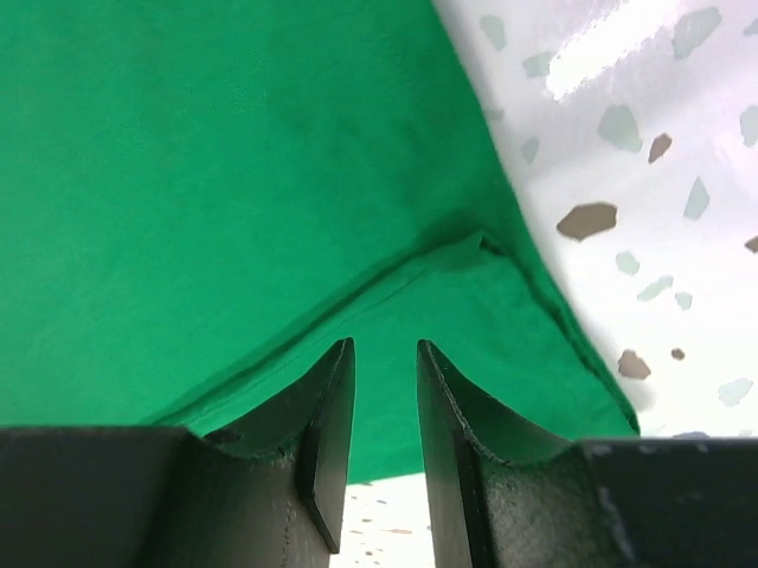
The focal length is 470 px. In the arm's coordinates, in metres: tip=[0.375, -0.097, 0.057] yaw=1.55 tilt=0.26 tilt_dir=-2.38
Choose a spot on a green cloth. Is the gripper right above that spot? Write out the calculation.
Green cloth: pixel (245, 184)
Spot straight below the gripper: (405, 270)
Gap right in the picture ~ -0.060 m
Gap up in the picture ~ 0.032 m
Picture right, in the arm's axes = (cos(yaw), sin(yaw)) = (cos(1.55), sin(1.55)) = (0.021, 1.000)
Picture up, in the arm's axes = (-sin(yaw), cos(yaw)) = (-1.000, 0.021)
Move = gap right * picture right + gap up * picture up = -0.060 * (0.021, 1.000) + 0.032 * (-1.000, 0.021) = (-0.033, -0.059) m
Target = tip + move = (0.375, -0.097) + (-0.033, -0.059) = (0.342, -0.156) m
Length of the move = sqrt((-0.033)**2 + (-0.059)**2) = 0.068 m
Lined up (within 0.02 m)? 0.068 >= 0.02, so no
